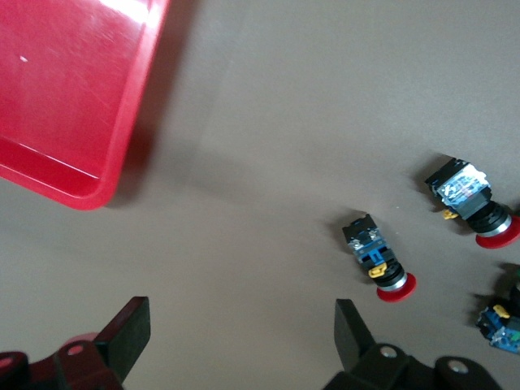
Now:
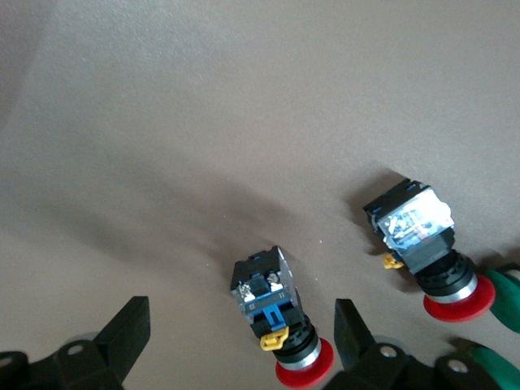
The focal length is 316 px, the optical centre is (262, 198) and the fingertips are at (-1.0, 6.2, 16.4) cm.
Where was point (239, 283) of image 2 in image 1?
[351, 239]
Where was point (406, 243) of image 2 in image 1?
[458, 200]
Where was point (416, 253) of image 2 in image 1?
[465, 206]
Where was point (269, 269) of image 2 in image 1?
[369, 228]
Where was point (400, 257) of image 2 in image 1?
[455, 210]
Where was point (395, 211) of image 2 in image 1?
[447, 181]
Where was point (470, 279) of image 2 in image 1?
[505, 218]
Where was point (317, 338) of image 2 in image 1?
[403, 270]
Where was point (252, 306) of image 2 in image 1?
[362, 251]
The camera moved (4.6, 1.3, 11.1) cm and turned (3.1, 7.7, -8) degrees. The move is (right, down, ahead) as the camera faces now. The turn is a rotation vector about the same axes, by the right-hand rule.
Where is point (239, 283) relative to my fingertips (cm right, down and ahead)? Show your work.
Same point in image 1: (351, 239)
Lens distortion: small
Without the rotation = (351, 239) rotated by (-3.1, -7.7, 8) degrees = (300, 264)
Parallax in x = 300 − 239 = 61 px
Pixels from centre = 300 − 262 = 38 px
Depth = (focal length × move right − pixels from centre × move ahead) ÷ parallax = (316 × 4.6 − 38 × 11.1) ÷ 61 = (1453.6 − 421.8) ÷ 61 = 1031.8 ÷ 61 = 16.9 cm
Right of the camera = (x − centre x) × depth ÷ focal length = (239 − 262) × 16.9 ÷ 316 = -1.2 cm
Down from the camera = (y − centre y) × depth ÷ focal length = (283 − 198) × 16.9 ÷ 316 = 4.5 cm
From the fingertips = (right, down, depth) − fingertips = (-1.2, 4.5, 16.9) − (-1.0, 6.2, 16.4) = (-0.2, -1.7, 0.5) cm
Would closing now pinch that exact spot? maybe
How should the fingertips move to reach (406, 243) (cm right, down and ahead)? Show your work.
Same point in image 1: (458, 200)
Lens distortion: small
Without the rotation = (458, 200) rotated by (-3.1, -7.7, 8) degrees = (401, 239)
Parallax in x = 401 − 406 = -5 px, too small to triangulate
Estimated depth ≈ 16.7 cm
Right of the camera = (x − centre x) × depth ÷ focal length = (406 − 262) × 16.7 ÷ 316 = 7.6 cm
Down from the camera = (y − centre y) × depth ÷ focal length = (243 − 198) × 16.7 ÷ 316 = 2.4 cm
From the fingertips = (right, down, depth) − fingertips = (7.6, 2.4, 16.7) − (-1.0, 6.2, 16.4) = (8.6, -3.8, 0.3) cm
Would closing now pinch that exact spot? no
